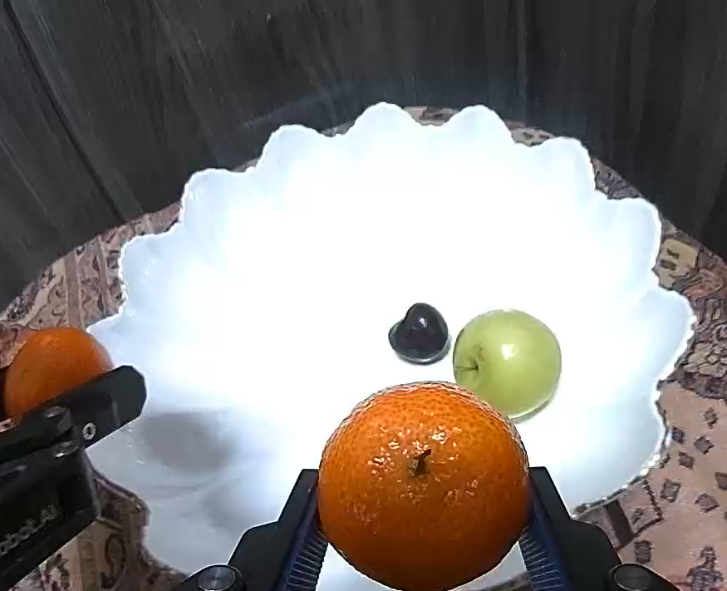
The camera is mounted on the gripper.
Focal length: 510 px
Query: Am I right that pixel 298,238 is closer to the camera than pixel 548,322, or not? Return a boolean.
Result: False
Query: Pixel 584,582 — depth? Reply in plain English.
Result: 67 millimeters, roughly.
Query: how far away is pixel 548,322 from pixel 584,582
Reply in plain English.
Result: ~198 millimeters
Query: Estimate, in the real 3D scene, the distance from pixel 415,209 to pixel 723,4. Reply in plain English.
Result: Around 250 millimeters, point to point.
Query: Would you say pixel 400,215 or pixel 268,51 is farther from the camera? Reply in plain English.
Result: Pixel 268,51 is the more distant one.
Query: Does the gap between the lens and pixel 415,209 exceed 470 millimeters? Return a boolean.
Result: False
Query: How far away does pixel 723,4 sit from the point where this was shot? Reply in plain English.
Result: It's roughly 229 millimeters from the lens.
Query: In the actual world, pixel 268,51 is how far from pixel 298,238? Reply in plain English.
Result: Best guess: 207 millimeters.
